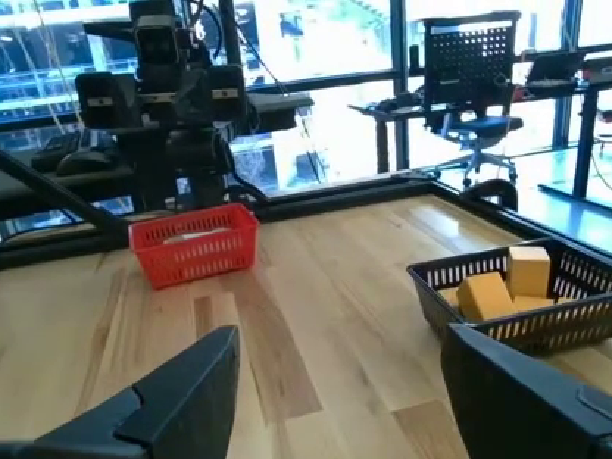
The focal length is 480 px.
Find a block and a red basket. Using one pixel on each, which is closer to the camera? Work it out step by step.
Block: pixel (487, 305), depth: about 37.7 cm
Red basket: pixel (215, 253), depth: about 58.5 cm
Depths: 37.7 < 58.5
Closer to the camera: block
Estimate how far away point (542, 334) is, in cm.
36.2
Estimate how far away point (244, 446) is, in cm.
32.7
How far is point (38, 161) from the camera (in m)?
1.02
